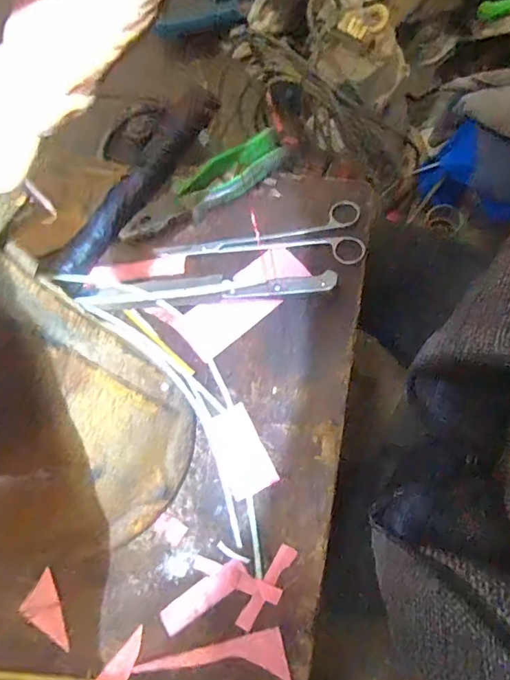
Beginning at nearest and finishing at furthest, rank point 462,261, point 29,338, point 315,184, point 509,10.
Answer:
point 29,338
point 315,184
point 462,261
point 509,10

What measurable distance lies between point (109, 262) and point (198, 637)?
37.0 cm

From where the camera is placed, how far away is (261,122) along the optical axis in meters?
1.23

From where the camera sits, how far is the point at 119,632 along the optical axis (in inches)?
16.71

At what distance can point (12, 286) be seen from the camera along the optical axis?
272 millimetres

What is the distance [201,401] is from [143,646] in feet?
0.68

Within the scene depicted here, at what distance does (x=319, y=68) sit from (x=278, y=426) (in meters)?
0.72

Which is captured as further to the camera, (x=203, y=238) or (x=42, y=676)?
(x=203, y=238)

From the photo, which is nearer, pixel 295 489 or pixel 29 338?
pixel 29 338

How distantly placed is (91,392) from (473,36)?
1.19 m

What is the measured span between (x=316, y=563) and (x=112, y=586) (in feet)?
0.58

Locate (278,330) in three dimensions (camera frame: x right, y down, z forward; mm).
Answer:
(25, -9, 489)

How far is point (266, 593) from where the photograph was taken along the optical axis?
0.41 m

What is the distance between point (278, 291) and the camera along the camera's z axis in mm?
481

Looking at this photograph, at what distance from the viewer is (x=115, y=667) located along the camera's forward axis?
0.41 meters

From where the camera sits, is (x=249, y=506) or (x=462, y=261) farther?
(x=462, y=261)

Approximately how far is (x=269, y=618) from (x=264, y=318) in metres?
0.27

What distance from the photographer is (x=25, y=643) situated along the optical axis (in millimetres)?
436

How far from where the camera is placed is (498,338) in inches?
6.45

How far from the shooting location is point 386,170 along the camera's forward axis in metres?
1.03

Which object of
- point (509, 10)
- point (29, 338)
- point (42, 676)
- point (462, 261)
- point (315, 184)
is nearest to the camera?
point (29, 338)

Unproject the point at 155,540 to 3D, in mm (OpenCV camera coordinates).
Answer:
(-85, 177, 446)

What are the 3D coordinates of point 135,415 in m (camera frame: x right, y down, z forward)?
(-0.087, 0.057, 0.389)
